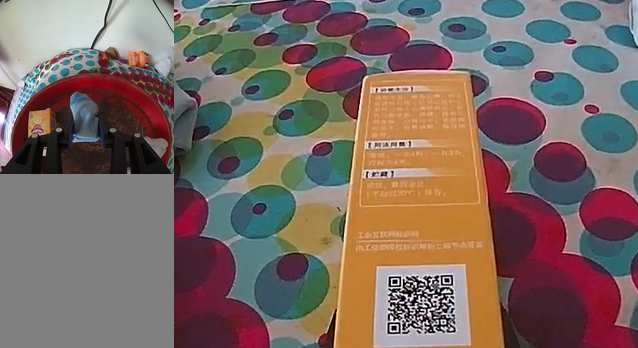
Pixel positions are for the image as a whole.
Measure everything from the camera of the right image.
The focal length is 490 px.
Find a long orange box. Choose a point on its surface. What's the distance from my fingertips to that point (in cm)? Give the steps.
Where the fingertips would meet: at (424, 335), depth ≈ 12.9 cm
Long orange box: at (421, 217), depth ≈ 10.2 cm
Ahead = object depth - fingertip depth = 10.2 - 12.9 = -2.7 cm
Right of the fingertips ≈ -0.1 cm
Down from the fingertips ≈ -3.3 cm
Straight-line distance = √(ahead² + right² + down²) = √((-2.7)² + (-0.1)² + (-3.3)²) = 4.3 cm
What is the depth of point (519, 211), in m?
0.164
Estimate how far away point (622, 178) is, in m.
0.172
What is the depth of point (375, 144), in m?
0.112
